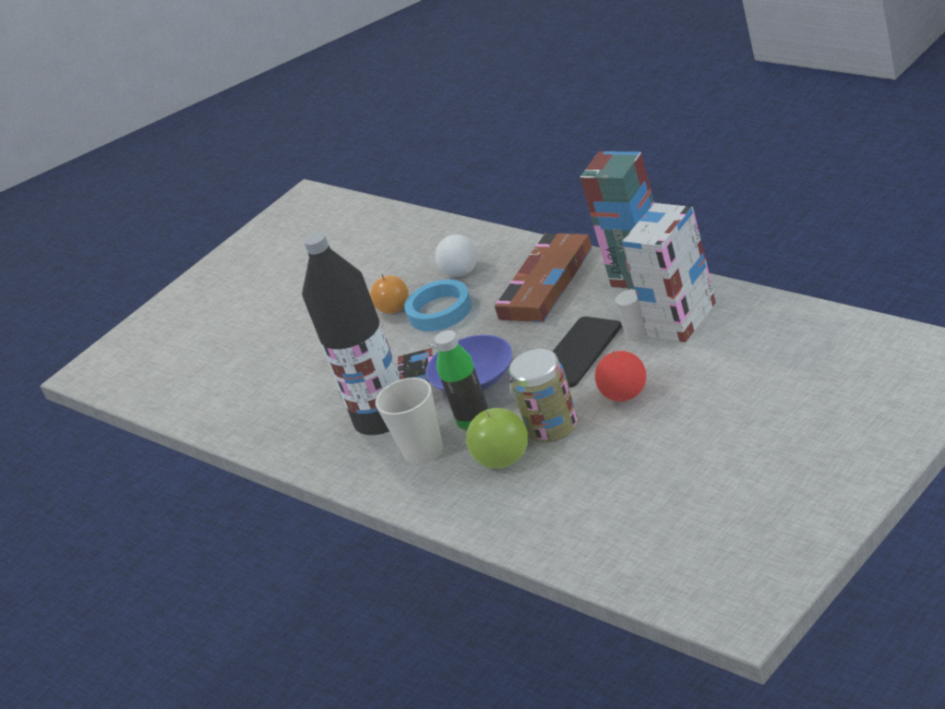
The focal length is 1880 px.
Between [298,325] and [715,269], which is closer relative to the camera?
[298,325]

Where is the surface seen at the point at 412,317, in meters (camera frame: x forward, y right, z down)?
(2.855, -0.090, -0.057)

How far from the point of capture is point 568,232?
420.4cm

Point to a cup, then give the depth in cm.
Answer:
(412, 419), 253.8 cm

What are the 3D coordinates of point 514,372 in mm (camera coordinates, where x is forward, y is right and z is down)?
(2514, 56, 24)

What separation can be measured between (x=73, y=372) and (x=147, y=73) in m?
2.309

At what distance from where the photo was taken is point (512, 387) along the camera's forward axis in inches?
99.39

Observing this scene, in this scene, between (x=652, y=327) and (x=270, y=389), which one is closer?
(x=652, y=327)

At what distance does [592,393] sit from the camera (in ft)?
8.588

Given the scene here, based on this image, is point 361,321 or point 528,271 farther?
point 528,271

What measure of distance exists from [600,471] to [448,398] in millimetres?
257

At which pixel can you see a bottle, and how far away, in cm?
(348,332), 257.7 cm

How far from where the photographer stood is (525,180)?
4440 mm

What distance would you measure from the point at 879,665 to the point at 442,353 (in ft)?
2.980

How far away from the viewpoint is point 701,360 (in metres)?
2.611

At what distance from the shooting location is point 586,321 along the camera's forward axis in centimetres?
274.8

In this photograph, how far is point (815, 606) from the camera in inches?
86.07

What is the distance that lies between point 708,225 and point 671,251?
1508 mm

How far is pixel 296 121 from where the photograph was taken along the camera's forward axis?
5.023 metres
